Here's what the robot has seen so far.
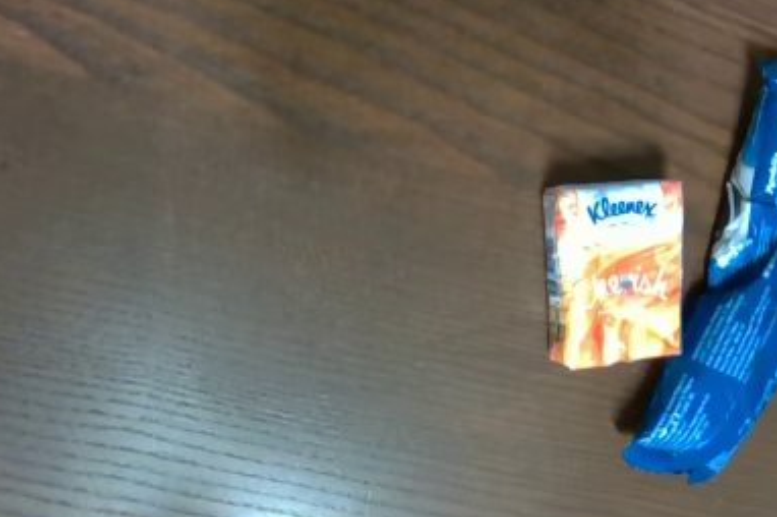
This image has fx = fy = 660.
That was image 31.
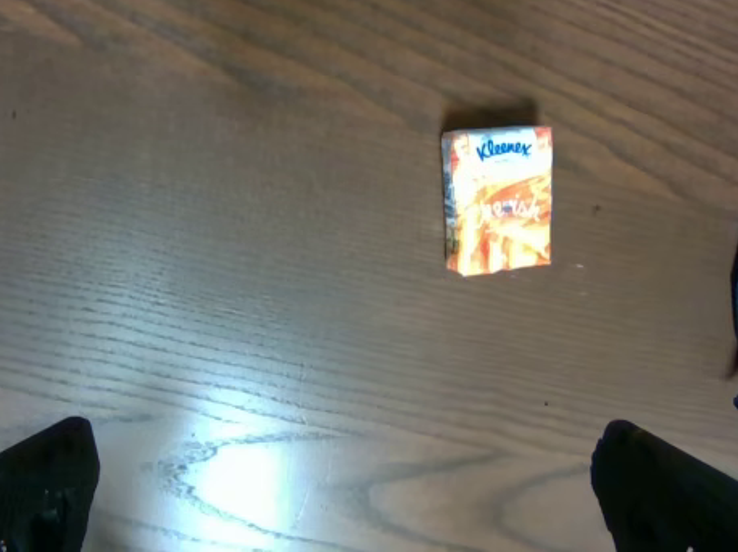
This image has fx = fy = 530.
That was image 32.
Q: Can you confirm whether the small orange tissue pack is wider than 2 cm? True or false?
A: True.
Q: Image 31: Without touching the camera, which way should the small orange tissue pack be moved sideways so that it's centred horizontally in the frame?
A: left
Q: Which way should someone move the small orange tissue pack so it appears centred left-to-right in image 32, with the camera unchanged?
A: left
